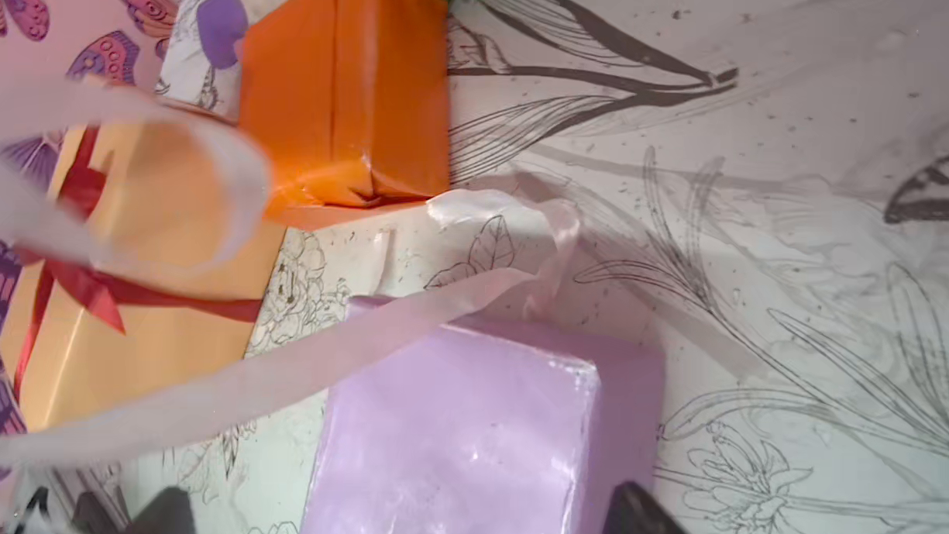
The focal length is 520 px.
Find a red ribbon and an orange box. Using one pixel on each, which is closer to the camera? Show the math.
Red ribbon: pixel (97, 289), depth ≈ 34.0 cm
Orange box: pixel (345, 115), depth ≈ 29.4 cm
Depths: 29.4 < 34.0
Answer: orange box
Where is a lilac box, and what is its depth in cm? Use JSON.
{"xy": [480, 447], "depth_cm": 20.0}
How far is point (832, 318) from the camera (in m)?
0.202
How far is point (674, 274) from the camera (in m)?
0.241
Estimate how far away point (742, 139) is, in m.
0.234
